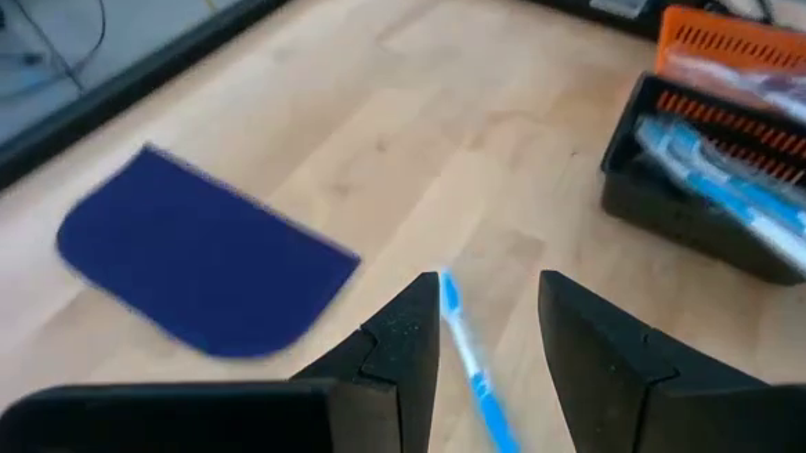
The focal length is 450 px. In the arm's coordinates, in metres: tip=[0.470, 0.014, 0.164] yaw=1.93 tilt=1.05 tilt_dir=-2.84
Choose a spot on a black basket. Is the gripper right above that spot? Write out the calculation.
Black basket: pixel (752, 134)
Spot straight below the gripper: (436, 440)
Gap right in the picture ~ 0.220 m
Gap up in the picture ~ 0.188 m
Picture right, in the arm's axes = (cos(yaw), sin(yaw)) = (cos(1.93), sin(1.93)) = (-0.352, 0.936)
Picture up, in the arm's axes = (-sin(yaw), cos(yaw)) = (-0.936, -0.352)
Move = gap right * picture right + gap up * picture up = 0.220 * (-0.352, 0.936) + 0.188 * (-0.936, -0.352) = (-0.253, 0.140) m
New position = tip + move = (0.470, 0.014) + (-0.253, 0.140) = (0.217, 0.154) m
Distance to move = sqrt((-0.253)**2 + 0.140**2) = 0.289 m
Lined up (within 0.02 m)? 0.289 >= 0.02, so no
